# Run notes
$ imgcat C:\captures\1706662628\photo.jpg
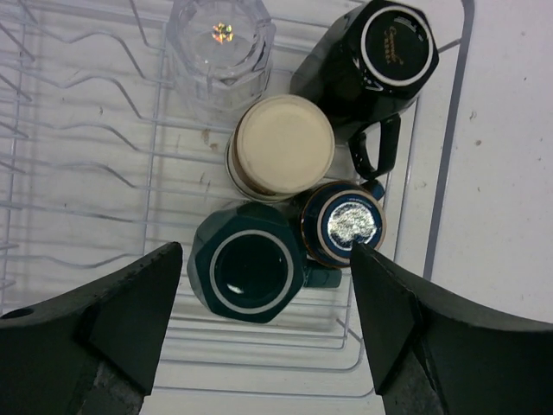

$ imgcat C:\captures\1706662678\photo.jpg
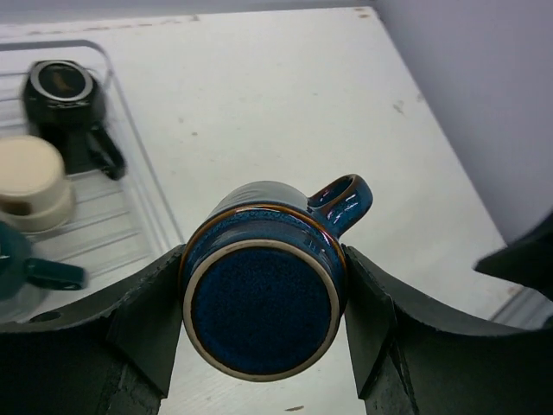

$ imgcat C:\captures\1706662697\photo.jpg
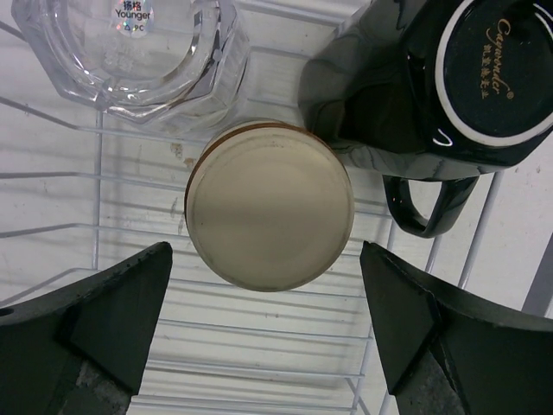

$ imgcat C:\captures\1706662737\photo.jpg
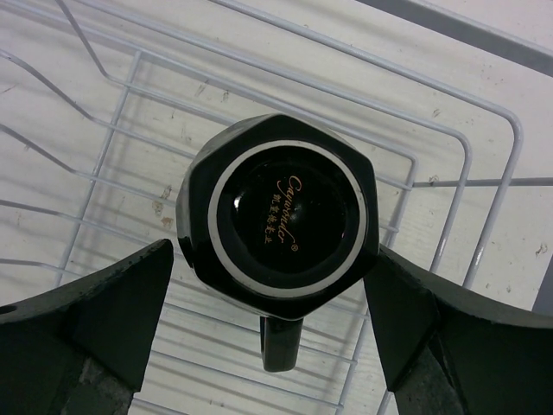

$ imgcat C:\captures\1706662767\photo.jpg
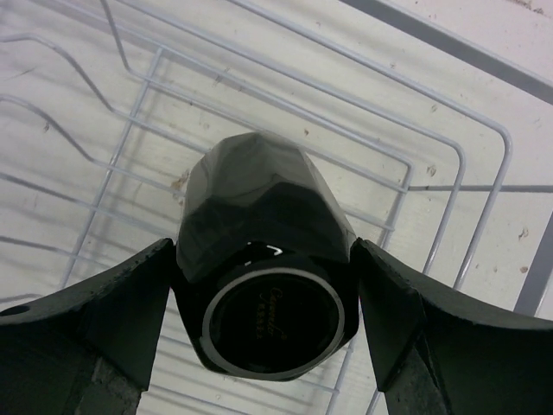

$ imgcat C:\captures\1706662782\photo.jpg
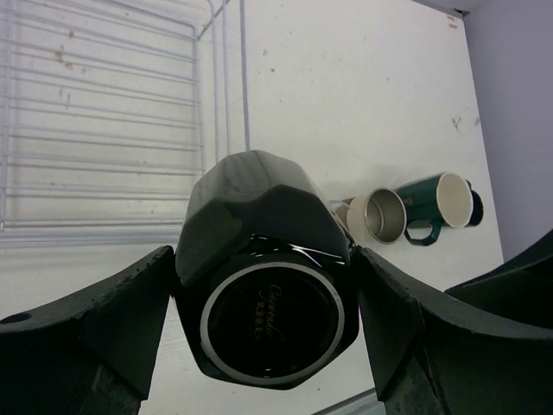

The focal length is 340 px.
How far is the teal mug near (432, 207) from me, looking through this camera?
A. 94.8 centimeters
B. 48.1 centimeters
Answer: B. 48.1 centimeters
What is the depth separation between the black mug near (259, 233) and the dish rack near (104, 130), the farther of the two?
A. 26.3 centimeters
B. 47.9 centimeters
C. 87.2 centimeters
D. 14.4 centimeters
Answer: A. 26.3 centimeters
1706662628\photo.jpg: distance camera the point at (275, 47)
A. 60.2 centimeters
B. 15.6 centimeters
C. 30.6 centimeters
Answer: C. 30.6 centimeters
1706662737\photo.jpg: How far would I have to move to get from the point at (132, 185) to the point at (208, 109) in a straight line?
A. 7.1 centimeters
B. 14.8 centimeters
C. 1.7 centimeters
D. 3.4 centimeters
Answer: A. 7.1 centimeters
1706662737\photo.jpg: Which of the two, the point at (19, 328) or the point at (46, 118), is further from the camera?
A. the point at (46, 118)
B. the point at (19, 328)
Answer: A. the point at (46, 118)
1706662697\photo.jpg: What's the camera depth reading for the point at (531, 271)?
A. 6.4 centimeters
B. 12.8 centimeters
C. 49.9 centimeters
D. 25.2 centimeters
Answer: D. 25.2 centimeters
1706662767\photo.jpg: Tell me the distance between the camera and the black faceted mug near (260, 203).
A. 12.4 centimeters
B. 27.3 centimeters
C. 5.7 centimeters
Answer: A. 12.4 centimeters
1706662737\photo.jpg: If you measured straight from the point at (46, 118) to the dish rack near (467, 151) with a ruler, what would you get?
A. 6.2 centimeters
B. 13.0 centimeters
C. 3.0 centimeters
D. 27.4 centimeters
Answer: D. 27.4 centimeters
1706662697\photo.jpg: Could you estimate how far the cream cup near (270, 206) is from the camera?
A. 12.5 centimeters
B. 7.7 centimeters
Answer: A. 12.5 centimeters
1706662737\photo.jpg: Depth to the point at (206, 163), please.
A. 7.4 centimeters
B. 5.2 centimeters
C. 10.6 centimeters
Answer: C. 10.6 centimeters
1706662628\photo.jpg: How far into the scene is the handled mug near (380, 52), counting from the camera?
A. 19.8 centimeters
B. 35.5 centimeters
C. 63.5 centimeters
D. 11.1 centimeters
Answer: A. 19.8 centimeters
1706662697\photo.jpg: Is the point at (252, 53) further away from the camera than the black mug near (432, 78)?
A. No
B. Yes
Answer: B. Yes
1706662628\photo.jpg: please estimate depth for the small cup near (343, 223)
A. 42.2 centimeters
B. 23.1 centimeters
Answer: B. 23.1 centimeters
